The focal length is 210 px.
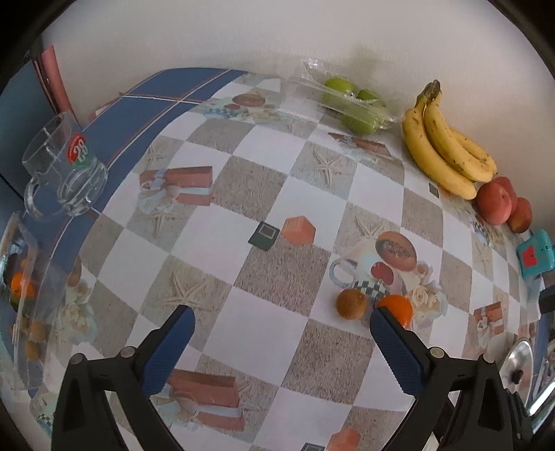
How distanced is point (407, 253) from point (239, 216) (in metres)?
0.175

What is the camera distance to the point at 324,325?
0.164 metres

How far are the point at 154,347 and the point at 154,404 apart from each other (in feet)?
0.405

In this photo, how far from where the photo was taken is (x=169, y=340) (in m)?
0.076

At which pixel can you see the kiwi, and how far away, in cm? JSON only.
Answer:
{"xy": [351, 303], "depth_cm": 15.3}

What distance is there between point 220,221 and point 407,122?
0.283 m

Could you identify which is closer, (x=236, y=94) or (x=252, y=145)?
(x=252, y=145)

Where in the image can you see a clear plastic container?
[24, 305]

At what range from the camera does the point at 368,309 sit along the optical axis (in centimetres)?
17.2

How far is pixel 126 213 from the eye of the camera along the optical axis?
7.24 inches

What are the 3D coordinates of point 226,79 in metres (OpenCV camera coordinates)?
(-0.105, -0.317, 0.309)

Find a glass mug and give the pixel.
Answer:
(64, 166)

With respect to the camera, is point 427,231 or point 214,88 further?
point 214,88

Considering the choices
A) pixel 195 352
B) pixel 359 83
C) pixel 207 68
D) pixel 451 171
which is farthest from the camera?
pixel 207 68

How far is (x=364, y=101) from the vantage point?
0.233 meters

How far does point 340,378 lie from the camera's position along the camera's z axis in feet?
0.481

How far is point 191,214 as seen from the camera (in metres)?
0.191

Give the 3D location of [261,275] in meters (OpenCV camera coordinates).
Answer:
(-0.017, 0.026, 0.176)

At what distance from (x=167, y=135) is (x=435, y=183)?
383 mm

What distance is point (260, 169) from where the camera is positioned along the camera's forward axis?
215mm
